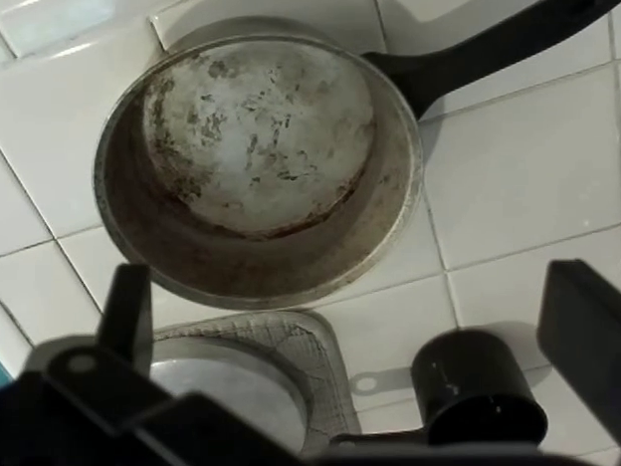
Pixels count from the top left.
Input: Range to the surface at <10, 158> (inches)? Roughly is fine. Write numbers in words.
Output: Sixteen inches
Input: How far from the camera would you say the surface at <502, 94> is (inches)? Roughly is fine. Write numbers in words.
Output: Sixteen inches
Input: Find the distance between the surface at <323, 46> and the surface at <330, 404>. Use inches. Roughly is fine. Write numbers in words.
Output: Twelve inches
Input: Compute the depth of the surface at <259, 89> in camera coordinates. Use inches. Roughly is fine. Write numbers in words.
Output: Fifteen inches
